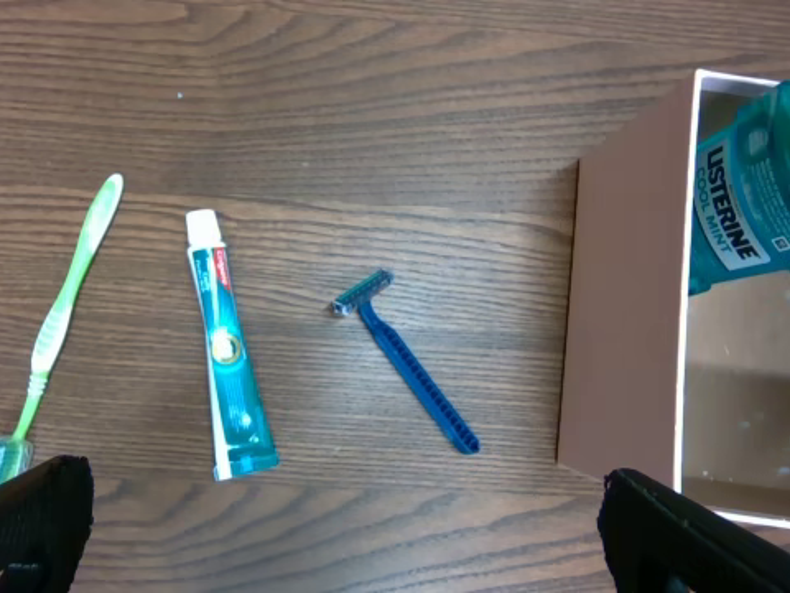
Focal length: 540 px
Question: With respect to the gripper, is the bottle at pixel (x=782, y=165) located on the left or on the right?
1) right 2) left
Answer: 1

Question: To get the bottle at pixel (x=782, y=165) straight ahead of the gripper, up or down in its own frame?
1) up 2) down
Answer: 1

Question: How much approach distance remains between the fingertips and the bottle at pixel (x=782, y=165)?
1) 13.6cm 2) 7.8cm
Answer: 1

